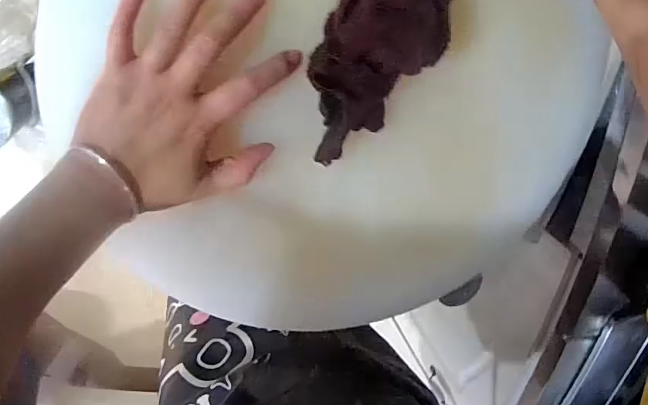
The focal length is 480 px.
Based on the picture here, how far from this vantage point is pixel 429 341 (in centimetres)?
91.4

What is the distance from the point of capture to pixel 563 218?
1.907 ft

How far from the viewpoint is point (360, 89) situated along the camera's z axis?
270 millimetres

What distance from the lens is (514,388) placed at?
661 mm

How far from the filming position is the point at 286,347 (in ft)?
1.619

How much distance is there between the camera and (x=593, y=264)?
1.646 ft

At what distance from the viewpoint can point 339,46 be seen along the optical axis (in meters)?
0.242
